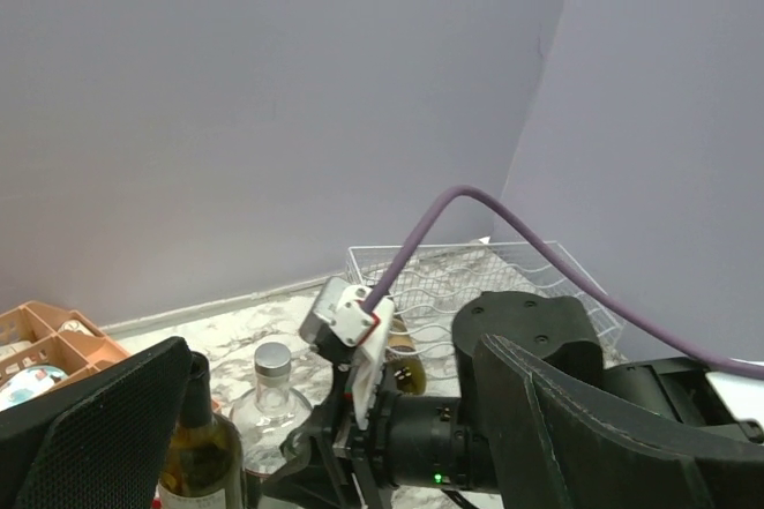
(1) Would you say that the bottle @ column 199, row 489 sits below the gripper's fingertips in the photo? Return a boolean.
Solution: True
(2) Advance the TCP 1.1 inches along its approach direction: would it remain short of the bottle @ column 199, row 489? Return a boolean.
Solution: True
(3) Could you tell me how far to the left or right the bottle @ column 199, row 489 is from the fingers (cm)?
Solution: 11.7 left
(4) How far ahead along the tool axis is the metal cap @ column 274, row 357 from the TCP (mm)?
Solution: 158
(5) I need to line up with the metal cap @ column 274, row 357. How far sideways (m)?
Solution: 0.065 left
